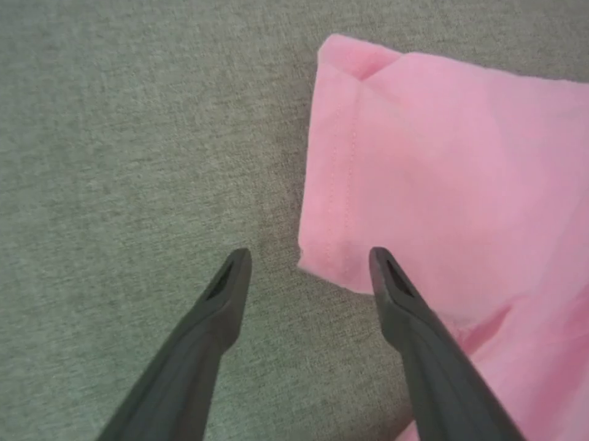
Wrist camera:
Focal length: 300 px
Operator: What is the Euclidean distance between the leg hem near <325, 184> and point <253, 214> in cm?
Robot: About 3.2 cm
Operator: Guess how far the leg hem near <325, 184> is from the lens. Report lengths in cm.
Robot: About 12.5 cm
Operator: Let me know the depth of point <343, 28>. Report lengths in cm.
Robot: About 14.1 cm
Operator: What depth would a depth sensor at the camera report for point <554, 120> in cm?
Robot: About 14.2 cm
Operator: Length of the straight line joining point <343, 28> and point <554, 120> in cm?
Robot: About 12.0 cm
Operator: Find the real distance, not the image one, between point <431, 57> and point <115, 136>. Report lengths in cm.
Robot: About 14.2 cm
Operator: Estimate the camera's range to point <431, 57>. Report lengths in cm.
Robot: About 13.5 cm
